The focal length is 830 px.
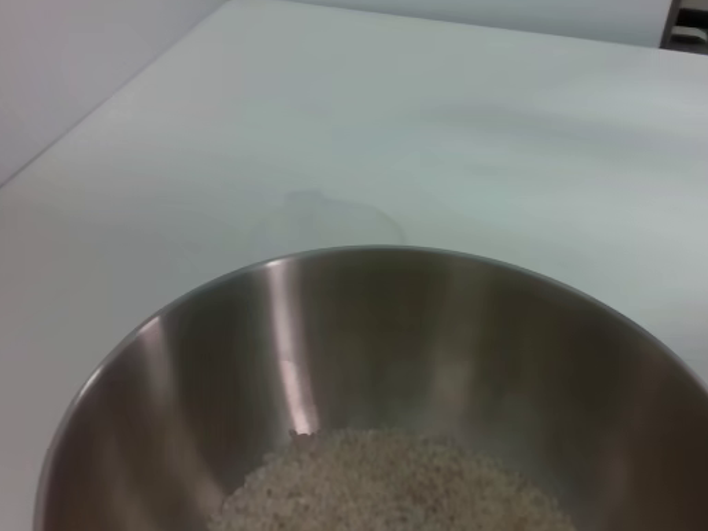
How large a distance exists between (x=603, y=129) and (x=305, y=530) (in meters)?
0.391

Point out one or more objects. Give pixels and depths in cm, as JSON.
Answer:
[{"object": "bowl", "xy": [306, 335], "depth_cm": 35.6}]

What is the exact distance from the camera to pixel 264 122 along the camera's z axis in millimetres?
609

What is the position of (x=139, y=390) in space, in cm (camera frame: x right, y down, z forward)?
(-7.9, 4.6, 30.5)

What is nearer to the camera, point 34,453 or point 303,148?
point 34,453

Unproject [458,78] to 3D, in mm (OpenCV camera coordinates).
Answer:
(84, -149, 671)

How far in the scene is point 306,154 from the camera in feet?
1.888

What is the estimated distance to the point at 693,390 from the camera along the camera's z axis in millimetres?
298

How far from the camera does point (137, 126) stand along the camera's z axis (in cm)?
60.0

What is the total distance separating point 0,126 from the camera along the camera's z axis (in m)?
0.522

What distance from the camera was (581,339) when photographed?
335 mm

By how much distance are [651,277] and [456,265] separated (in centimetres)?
17.7

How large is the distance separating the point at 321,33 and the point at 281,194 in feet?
0.837

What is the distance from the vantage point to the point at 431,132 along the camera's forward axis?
0.603 metres

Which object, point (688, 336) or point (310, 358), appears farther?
point (688, 336)

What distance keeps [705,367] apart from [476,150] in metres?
0.225

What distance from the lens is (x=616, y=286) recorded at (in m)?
0.471

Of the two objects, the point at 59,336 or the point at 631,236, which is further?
the point at 631,236
